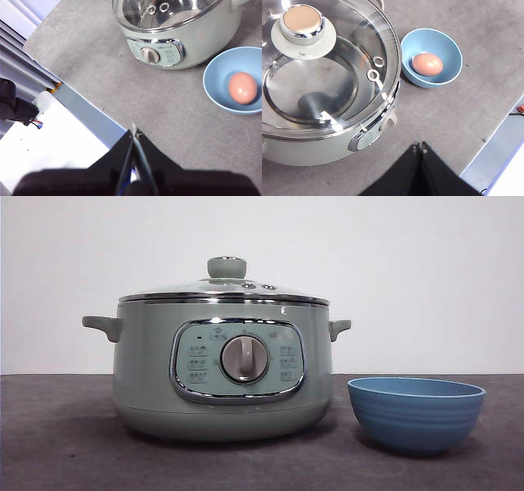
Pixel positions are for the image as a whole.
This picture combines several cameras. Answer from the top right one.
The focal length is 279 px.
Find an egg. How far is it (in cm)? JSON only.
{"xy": [428, 64], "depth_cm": 50.9}
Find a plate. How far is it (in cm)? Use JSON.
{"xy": [452, 55], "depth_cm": 53.2}
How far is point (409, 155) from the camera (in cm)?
11.4
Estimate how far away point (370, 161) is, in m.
0.453
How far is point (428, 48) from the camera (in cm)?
55.2
